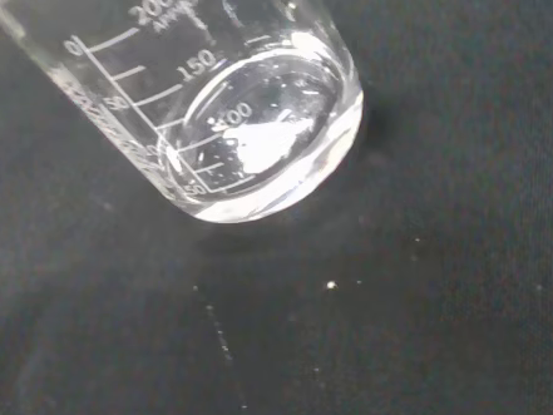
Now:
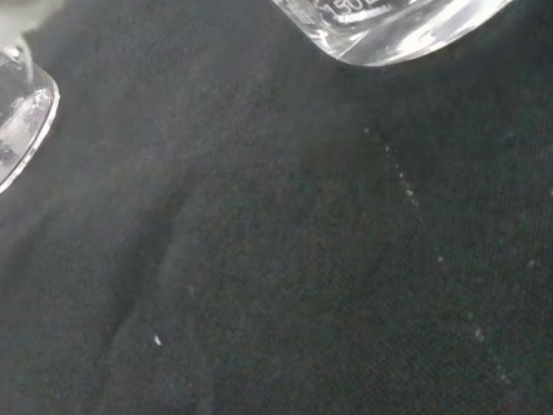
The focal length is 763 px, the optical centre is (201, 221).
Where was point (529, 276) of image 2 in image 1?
out of view
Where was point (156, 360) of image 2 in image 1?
out of view
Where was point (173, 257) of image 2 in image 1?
[32, 366]
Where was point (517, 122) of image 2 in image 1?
[297, 308]
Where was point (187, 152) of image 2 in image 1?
[41, 266]
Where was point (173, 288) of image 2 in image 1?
[33, 396]
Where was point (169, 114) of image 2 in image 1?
[22, 222]
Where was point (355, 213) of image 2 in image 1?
[185, 357]
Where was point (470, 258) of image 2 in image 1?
[264, 410]
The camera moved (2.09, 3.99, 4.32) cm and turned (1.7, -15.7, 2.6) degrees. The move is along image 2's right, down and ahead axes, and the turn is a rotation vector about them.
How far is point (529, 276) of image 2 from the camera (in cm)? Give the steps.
In image 1: out of view, so can't triangulate
Estimated depth ≈ 10.8 cm
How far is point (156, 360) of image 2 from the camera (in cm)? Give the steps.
In image 1: out of view, so can't triangulate
Estimated depth ≈ 15.9 cm
